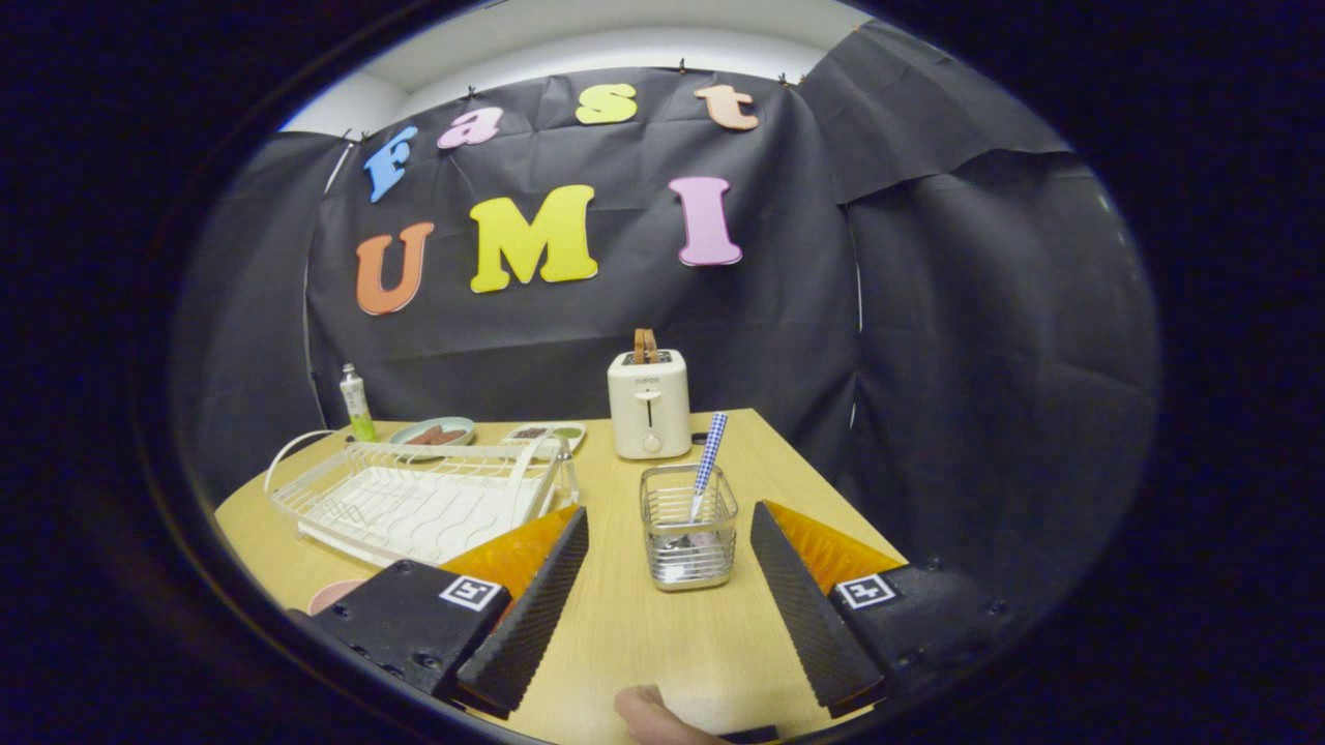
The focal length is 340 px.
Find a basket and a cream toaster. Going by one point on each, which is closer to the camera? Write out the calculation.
Basket: at (687, 544), depth ≈ 22.5 cm
Cream toaster: at (646, 381), depth ≈ 48.7 cm
Comparison: 22.5 < 48.7
Answer: basket
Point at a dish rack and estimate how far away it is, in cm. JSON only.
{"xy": [425, 503], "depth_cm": 31.5}
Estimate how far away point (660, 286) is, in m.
0.803
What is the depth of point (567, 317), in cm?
79.1
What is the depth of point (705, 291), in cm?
81.8
